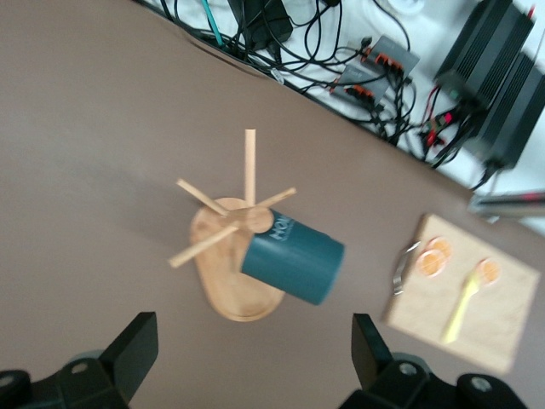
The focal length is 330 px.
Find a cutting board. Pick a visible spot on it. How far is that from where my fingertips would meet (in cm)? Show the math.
Where the fingertips would meet: pixel (254, 333), depth ≈ 16.4 cm
Cutting board: pixel (496, 314), depth ≈ 71.5 cm
Forward = object depth - fingertip depth = 71.5 - 16.4 = 55.1 cm
Right of the fingertips ≈ 49.5 cm
Down from the fingertips ≈ 17.1 cm
Distance = sqrt(forward^2 + right^2 + down^2) = sqrt(55.1^2 + 49.5^2 + 17.1^2) = 76.0 cm
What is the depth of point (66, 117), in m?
0.513
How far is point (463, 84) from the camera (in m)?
0.670
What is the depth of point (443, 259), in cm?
67.4
